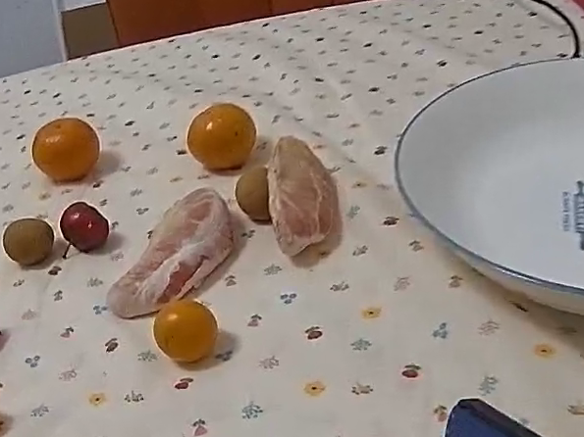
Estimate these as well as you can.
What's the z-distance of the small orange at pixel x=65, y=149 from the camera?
45.3cm.

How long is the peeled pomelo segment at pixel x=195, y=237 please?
7.6cm.

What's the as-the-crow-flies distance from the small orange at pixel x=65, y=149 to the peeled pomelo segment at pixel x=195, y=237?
14.7cm.

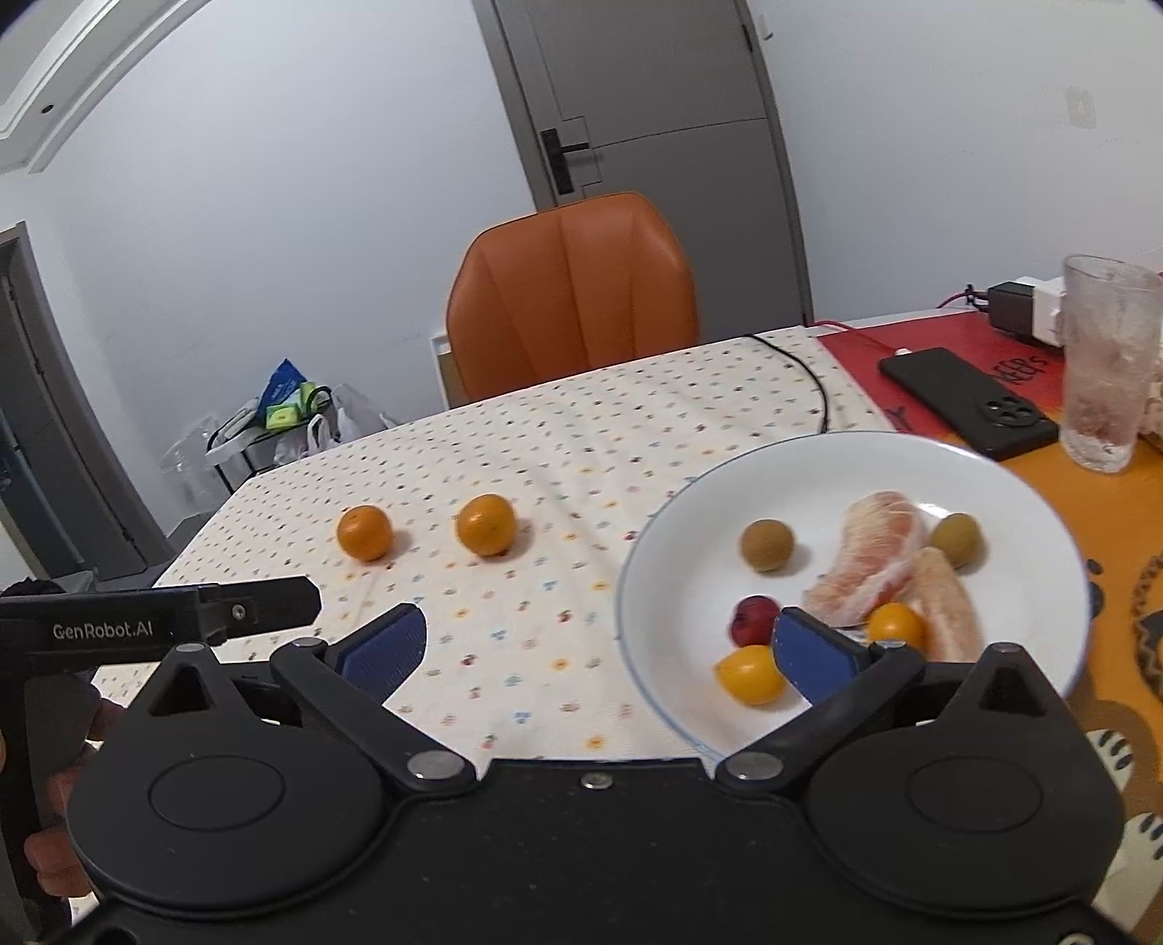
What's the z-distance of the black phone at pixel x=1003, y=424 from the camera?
29.2cm.

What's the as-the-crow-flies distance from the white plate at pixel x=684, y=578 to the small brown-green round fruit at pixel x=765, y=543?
4.3cm.

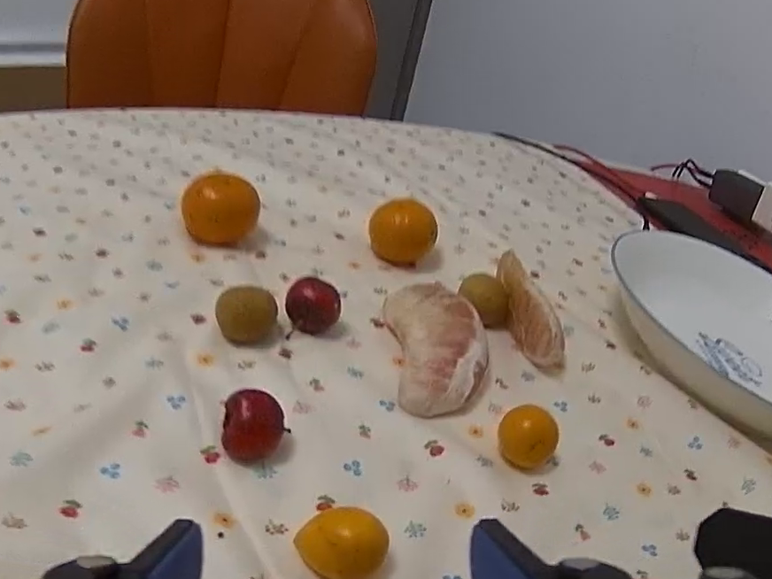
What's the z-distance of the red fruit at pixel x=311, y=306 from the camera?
30.1cm.

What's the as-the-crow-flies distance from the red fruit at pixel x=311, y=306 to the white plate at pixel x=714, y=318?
29.4cm.

